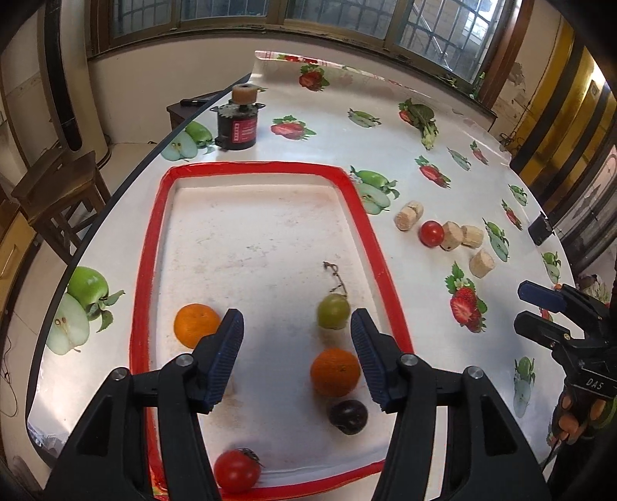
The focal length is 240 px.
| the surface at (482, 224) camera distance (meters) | 0.325 |
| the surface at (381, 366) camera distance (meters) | 0.075 |
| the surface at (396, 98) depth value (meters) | 0.491 |
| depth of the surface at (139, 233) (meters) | 0.203 |
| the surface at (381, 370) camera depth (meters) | 0.074 |
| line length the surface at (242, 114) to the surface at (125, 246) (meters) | 0.216 |
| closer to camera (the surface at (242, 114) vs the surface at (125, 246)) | surface at (125, 246) |
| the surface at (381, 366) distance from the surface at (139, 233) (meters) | 0.237 |
